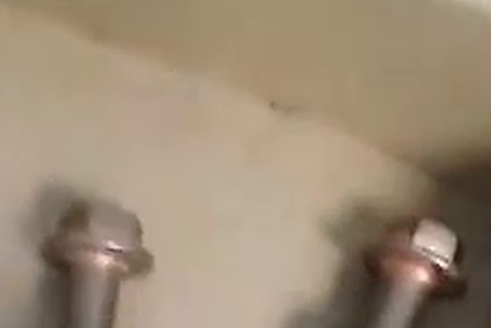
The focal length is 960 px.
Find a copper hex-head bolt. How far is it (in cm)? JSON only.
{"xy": [419, 258], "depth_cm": 17.7}
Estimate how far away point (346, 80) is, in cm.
18.3
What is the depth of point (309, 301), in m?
0.19
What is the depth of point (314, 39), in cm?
17.6
